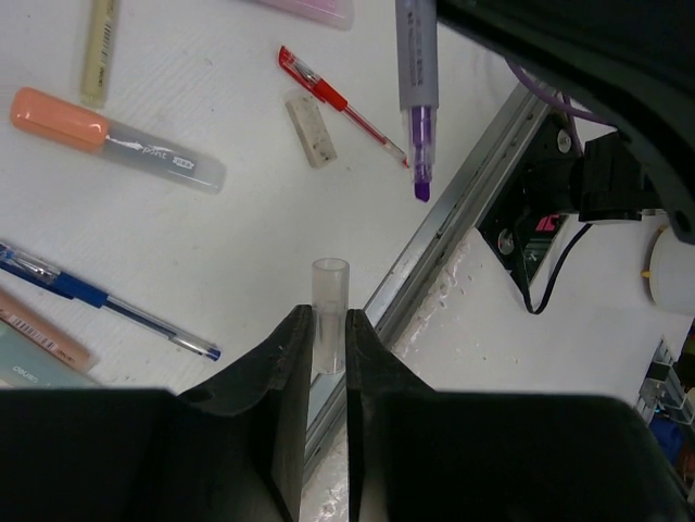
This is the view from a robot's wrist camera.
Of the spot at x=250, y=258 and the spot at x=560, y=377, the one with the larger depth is the spot at x=560, y=377.
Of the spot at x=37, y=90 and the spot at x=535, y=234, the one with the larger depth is the spot at x=535, y=234.
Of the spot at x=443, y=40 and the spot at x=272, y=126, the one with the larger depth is the spot at x=443, y=40.
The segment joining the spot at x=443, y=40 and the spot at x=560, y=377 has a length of 0.441 m.
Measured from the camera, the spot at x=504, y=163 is 0.454 m away.
